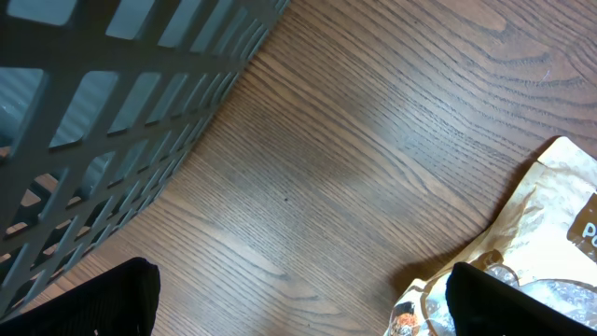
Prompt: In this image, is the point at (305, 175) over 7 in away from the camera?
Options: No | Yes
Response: Yes

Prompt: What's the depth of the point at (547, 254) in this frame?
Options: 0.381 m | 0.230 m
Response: 0.230 m

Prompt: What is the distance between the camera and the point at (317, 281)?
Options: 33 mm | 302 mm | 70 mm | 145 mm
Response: 302 mm

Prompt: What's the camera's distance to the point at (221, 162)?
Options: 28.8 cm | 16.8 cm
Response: 28.8 cm

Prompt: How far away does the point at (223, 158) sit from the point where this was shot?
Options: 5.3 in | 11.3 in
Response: 11.3 in

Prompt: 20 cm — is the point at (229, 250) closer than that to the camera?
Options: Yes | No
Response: No

